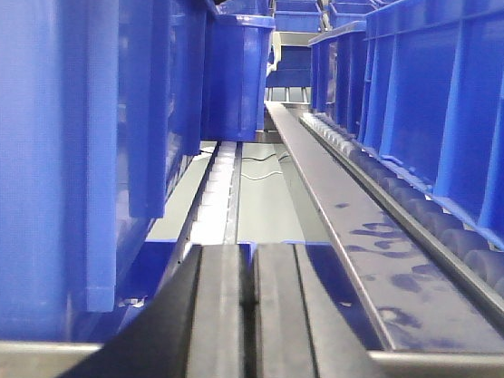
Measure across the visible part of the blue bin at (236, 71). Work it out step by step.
Actual size: about 17.9 cm
Endpoints: (229, 140), (243, 16)
Apparent size = sqrt((243 - 229)^2 + (140 - 16)^2) = 125 px
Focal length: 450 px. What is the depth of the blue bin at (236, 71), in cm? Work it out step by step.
Distance from the camera = focal length * actual size / apparent size = 450 * 17.9 / 125 = 64.4 cm
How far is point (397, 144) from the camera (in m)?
0.457
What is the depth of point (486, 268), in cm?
25.1
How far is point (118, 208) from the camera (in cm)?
20.2
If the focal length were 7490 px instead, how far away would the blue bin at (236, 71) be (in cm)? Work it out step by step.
Distance from the camera = focal length * actual size / apparent size = 7490 * 17.9 / 125 = 1072.6 cm
